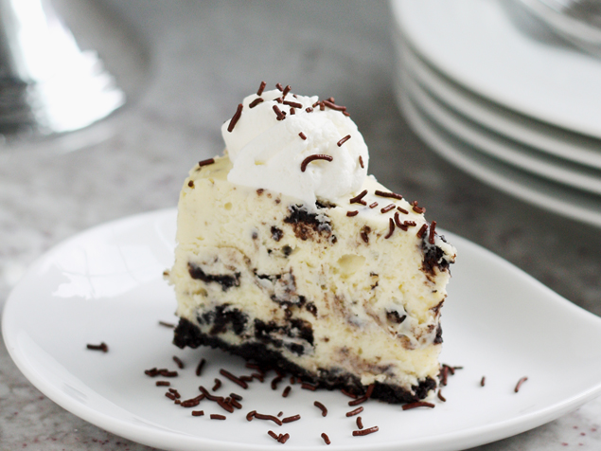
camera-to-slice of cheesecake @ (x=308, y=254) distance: 0.51 m
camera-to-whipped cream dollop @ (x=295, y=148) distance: 0.50 m
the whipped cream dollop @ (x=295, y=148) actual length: 0.04 m
